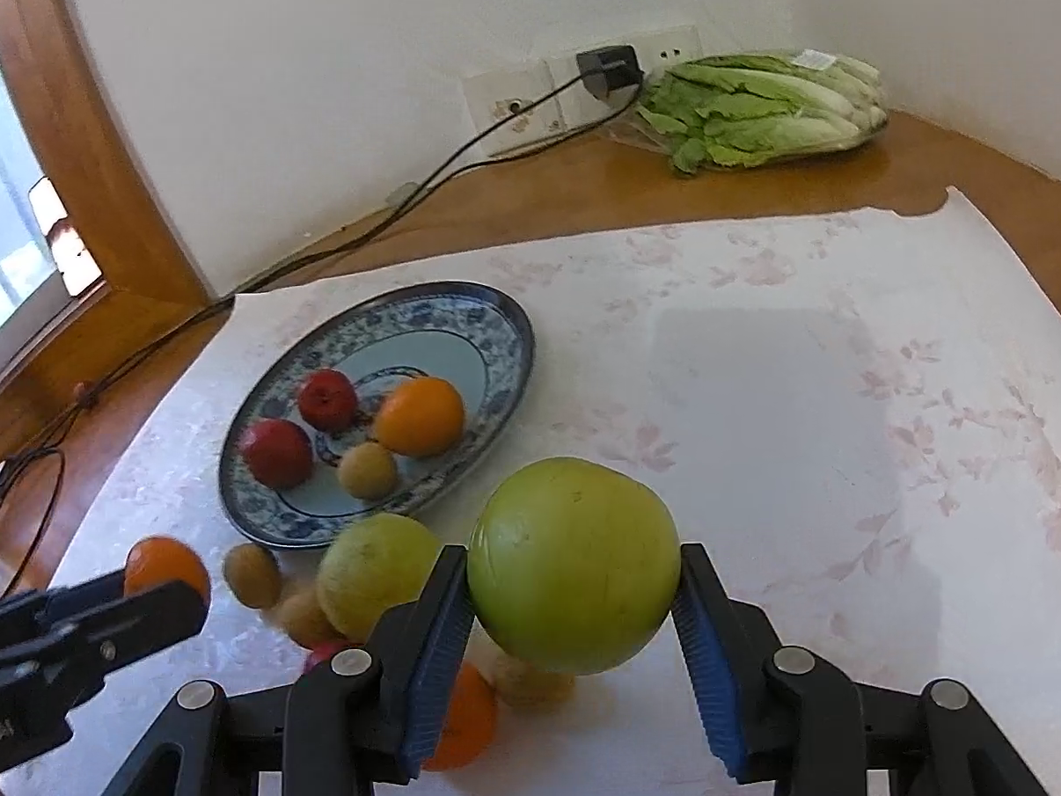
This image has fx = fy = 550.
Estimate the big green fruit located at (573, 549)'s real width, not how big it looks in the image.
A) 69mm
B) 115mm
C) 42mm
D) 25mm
C
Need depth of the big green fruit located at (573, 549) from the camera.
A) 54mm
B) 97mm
B
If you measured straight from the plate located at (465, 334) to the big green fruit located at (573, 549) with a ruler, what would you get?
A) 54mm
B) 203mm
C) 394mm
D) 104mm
B
